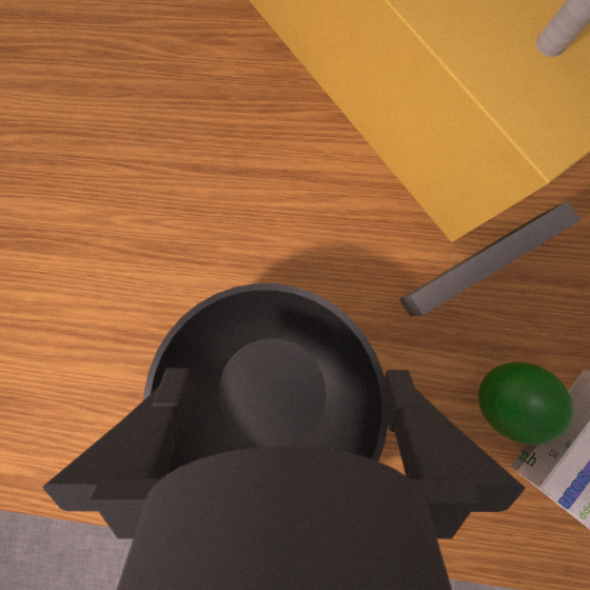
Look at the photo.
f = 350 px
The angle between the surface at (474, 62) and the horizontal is 0 degrees.
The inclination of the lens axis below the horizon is 84 degrees.
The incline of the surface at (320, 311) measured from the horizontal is 66 degrees.
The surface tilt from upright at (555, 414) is 80 degrees.
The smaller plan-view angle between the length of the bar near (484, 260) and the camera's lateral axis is 31 degrees.
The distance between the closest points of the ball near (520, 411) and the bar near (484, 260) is 39 millimeters.
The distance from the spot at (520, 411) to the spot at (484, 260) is 67 millimeters.
